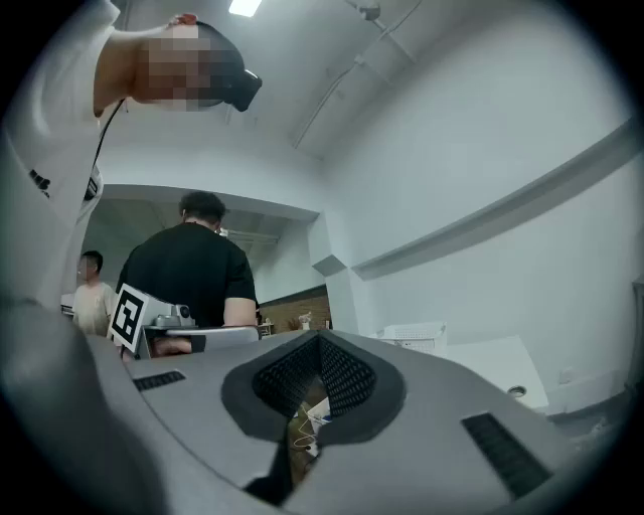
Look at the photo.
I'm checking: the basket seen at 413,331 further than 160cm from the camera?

no

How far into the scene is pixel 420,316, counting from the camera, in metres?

approx. 0.999m

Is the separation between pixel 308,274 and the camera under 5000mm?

yes

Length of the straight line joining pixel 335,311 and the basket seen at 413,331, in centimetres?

approx. 92.8cm

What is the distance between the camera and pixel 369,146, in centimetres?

approx. 126.7cm

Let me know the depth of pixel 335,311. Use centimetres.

approx. 156.6cm

